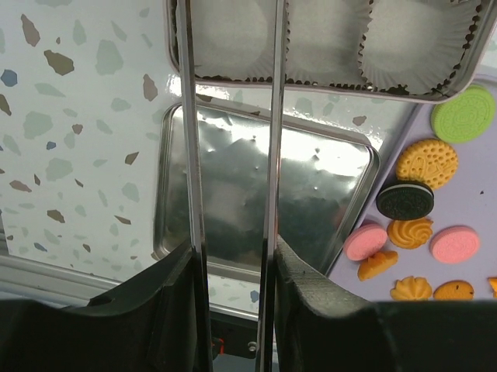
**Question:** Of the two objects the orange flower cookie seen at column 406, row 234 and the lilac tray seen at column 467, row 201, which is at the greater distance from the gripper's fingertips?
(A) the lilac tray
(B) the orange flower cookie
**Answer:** (A) the lilac tray

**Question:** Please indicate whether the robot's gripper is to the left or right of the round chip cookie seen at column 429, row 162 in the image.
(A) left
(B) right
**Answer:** (A) left

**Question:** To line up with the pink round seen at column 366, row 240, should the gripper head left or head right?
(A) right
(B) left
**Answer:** (A) right

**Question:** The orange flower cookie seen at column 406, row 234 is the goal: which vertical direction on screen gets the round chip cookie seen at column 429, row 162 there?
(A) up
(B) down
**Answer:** (B) down

